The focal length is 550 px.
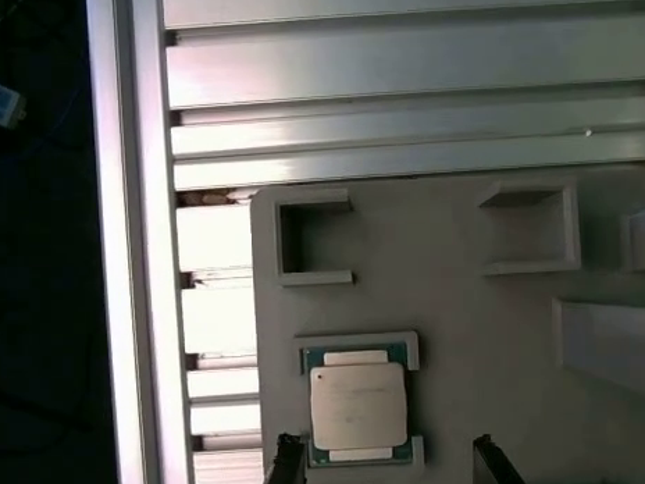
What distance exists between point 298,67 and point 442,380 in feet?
0.55

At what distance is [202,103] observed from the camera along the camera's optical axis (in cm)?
27.8

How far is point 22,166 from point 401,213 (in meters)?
1.10

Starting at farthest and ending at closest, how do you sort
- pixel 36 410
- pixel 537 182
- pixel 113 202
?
pixel 36 410
pixel 113 202
pixel 537 182

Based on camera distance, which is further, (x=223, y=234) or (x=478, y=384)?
(x=223, y=234)

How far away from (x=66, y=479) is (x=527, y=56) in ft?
3.88

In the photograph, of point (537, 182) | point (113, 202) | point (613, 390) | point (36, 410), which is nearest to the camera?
point (537, 182)

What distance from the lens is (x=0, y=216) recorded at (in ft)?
3.75

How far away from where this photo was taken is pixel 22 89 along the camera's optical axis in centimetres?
116.8

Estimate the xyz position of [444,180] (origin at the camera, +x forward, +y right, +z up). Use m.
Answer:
(0.262, 0.058, 0.029)

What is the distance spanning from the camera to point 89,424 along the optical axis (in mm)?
1104

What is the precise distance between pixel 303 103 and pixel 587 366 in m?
0.18

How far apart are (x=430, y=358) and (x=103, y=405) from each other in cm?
101.3

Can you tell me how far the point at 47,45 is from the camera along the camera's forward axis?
46.21 inches

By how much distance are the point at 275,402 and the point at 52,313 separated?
1008 millimetres

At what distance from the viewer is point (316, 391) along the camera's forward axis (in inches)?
9.56

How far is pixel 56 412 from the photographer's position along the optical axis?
111.0 cm

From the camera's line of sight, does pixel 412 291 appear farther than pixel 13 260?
No

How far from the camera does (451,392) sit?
0.25m

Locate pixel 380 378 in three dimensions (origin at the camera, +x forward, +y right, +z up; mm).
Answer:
(242, 26, -61)

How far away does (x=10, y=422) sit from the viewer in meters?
1.12

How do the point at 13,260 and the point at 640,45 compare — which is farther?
the point at 13,260

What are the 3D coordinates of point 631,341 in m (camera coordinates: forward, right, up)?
(0.177, 0.105, -0.033)
